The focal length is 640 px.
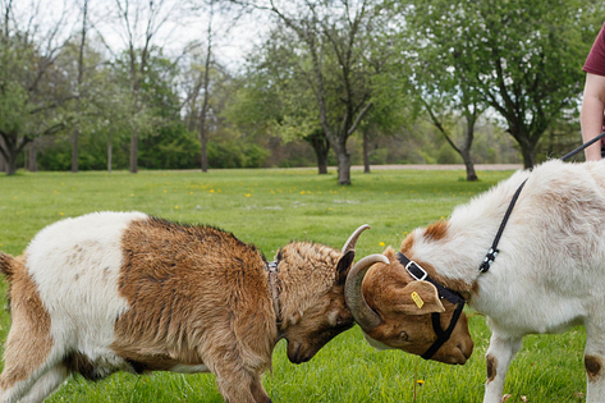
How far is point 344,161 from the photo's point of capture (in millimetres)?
33147

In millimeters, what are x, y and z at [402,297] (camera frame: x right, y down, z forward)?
(541, 520, 3396)

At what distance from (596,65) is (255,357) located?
125 inches

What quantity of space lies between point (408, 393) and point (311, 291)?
1.22 metres

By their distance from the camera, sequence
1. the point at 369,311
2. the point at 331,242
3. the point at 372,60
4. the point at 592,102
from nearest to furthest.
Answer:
the point at 369,311
the point at 592,102
the point at 331,242
the point at 372,60

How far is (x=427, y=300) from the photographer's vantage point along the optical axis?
3.27 meters

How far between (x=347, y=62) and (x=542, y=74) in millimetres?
9622

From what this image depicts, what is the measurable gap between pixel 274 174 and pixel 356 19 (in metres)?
20.8

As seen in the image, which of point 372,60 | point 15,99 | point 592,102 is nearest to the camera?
point 592,102

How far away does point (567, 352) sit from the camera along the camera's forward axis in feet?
17.3

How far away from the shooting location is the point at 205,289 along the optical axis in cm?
362

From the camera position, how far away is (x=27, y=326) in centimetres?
361

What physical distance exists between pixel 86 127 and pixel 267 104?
13.7 m

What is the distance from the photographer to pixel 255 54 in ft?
148

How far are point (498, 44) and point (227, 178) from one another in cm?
2085

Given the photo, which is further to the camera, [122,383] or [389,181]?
[389,181]

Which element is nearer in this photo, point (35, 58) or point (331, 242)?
point (331, 242)

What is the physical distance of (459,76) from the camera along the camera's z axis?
27.9 metres

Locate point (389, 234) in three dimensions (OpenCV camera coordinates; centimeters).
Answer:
(171, 65, 1238)

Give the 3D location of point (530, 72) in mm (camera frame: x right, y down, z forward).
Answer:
(10368, -5901, 28333)

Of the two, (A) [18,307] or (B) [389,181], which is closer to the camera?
(A) [18,307]

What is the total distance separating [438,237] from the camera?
12.0ft

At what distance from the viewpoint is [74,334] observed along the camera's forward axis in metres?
3.64
